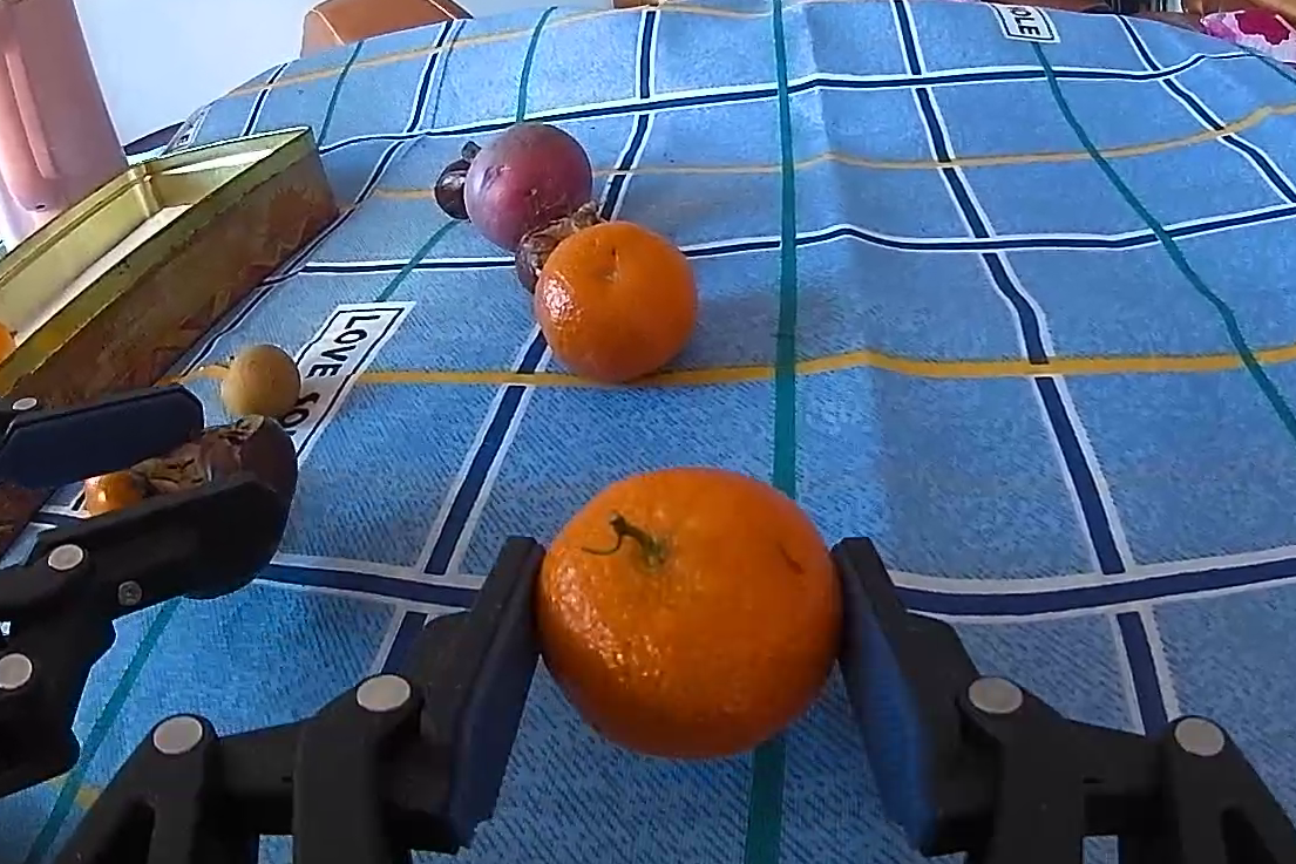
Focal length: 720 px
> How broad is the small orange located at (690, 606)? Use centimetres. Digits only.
4.3
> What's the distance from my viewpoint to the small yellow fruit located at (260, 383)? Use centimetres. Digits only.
20.1
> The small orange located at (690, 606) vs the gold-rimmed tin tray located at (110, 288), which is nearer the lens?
small orange
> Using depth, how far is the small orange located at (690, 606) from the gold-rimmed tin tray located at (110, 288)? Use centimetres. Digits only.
26.7
